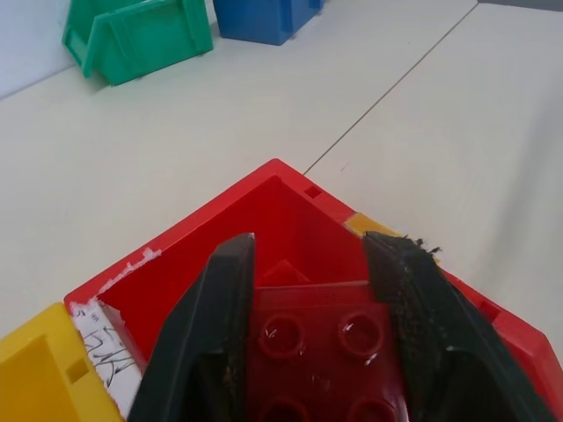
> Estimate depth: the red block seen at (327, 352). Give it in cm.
Depth: 7.1 cm.
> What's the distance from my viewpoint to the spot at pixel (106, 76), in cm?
Estimated at 43.7 cm.
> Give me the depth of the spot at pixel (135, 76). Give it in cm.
The depth is 45.3 cm.
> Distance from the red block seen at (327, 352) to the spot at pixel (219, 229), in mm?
Around 106 mm.
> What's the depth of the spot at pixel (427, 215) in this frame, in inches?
Roughly 9.7 in.
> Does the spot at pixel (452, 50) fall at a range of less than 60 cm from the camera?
yes
